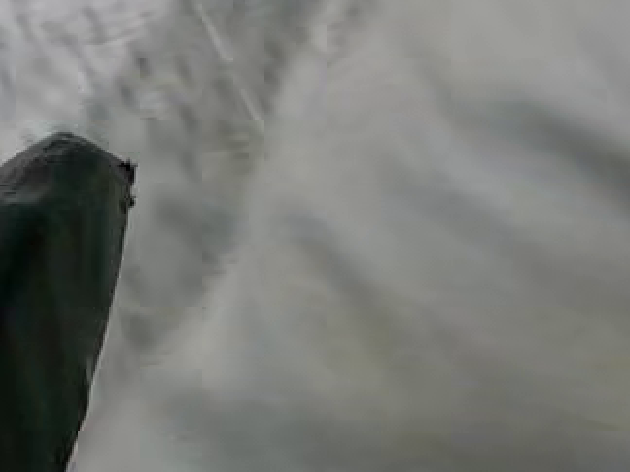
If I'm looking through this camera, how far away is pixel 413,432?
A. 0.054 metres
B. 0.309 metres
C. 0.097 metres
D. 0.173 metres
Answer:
D. 0.173 metres
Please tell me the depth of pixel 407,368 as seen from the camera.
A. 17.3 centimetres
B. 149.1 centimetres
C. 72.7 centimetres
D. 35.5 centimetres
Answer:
A. 17.3 centimetres
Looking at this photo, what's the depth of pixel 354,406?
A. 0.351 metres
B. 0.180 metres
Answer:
B. 0.180 metres
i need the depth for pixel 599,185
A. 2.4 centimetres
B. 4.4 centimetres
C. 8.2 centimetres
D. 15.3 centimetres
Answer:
D. 15.3 centimetres
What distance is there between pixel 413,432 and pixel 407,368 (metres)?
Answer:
0.013 metres
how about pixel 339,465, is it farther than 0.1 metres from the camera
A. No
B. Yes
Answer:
B. Yes
